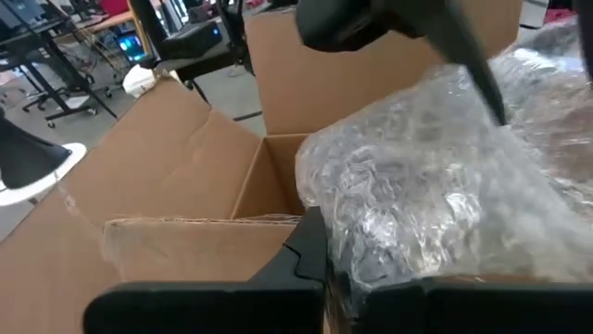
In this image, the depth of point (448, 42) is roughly 135 millimeters.
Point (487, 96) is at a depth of 135 millimeters.
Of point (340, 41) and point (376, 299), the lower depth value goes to point (376, 299).
